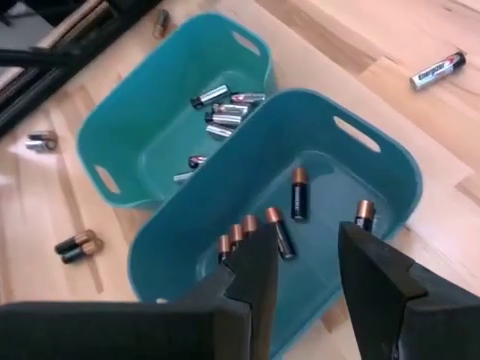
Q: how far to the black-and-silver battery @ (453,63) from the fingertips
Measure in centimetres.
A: 27.8 cm
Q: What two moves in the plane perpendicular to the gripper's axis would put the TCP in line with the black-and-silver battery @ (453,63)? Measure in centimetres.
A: right by 15.5 cm; up by 5.5 cm
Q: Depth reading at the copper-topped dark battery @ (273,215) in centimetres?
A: 29.7 cm
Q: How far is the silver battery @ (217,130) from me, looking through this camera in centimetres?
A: 36.5 cm
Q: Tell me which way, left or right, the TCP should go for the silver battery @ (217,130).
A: left
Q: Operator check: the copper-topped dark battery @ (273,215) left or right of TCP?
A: left
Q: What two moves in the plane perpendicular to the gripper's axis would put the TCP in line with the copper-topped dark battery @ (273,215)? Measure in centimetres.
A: left by 1.1 cm; down by 7.6 cm
